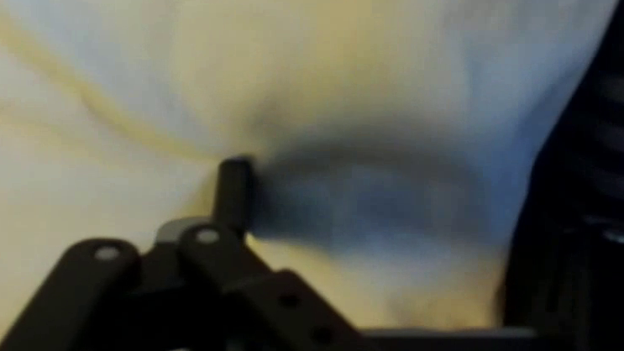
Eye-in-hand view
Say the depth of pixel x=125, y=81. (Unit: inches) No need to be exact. 6 in
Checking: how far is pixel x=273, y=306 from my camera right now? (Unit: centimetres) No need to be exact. 9 cm
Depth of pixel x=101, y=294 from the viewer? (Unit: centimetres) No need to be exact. 10 cm
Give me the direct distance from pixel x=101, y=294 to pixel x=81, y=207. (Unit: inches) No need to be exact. 3 in
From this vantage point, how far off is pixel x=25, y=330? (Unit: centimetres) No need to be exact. 9 cm
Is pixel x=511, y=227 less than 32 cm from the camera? Yes
